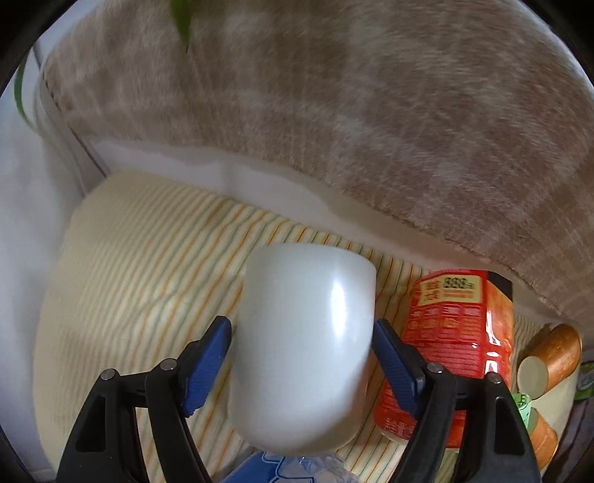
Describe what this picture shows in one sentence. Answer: A black gripper with blue pads reaches around a smooth white rounded object on a striped cloth, with a red container and other small items to the right and a brown checked fabric behind.
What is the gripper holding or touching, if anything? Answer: A smooth white cup-like object, between its fingers
Estimate the distance between the camera and the point at (182, 389). (in centimetres) Answer: Roughly 6.2 cm
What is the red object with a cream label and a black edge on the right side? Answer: It is a red packaged container, like a can or tub, with small print on its side.
distance camera the point at (338, 384)
(in centimetres) Answer: Roughly 8.9 cm
Estimate the distance between the camera and the white cup @ (303, 345). (in centimetres) Answer: Roughly 8.9 cm
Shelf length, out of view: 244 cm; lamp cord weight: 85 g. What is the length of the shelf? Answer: 244 cm
Is the point at (149, 378) nearer the camera than the point at (327, 346), or is it the reverse? Answer: The point at (149, 378)
